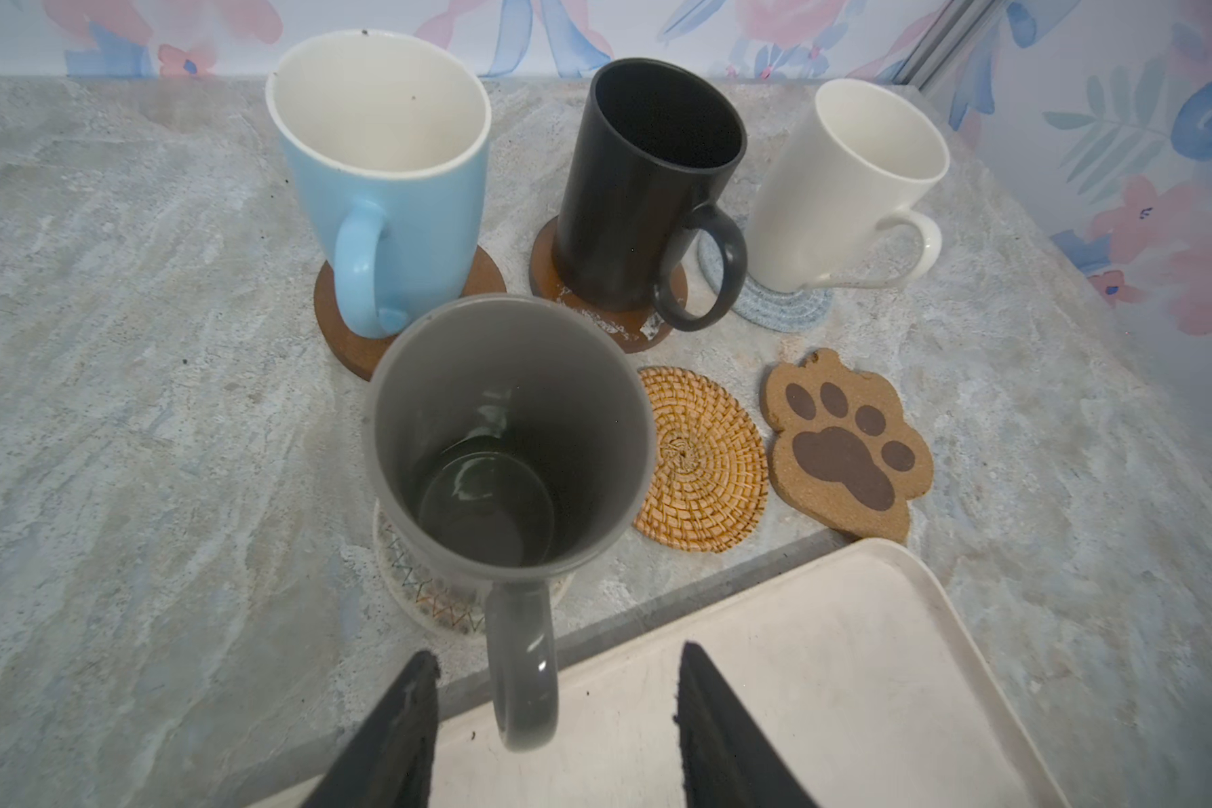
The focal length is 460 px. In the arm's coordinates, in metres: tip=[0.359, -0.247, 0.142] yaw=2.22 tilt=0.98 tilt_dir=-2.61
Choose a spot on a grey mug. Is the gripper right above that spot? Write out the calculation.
Grey mug: at (509, 446)
Where the gripper would land: (530, 677)
Offset right in the image: about -0.001 m
Offset up in the image: about 0.095 m
Image right, in the arm's axes = (cos(yaw), sin(yaw)) = (cos(2.22), sin(2.22)) = (-0.605, 0.797)
Image up, in the arm's axes = (-sin(yaw), cos(yaw)) = (-0.797, -0.605)
Move = offset right * image right + offset up * image up = -0.001 * (-0.605, 0.797) + 0.095 * (-0.797, -0.605) = (-0.075, -0.058) m
Goal = tip + move = (0.359, -0.247) + (-0.075, -0.058) = (0.284, -0.305) m
Distance to move = sqrt((-0.075)^2 + (-0.058)^2) = 0.095 m
Lined up (within 0.02 m)? 0.095 >= 0.02, so no
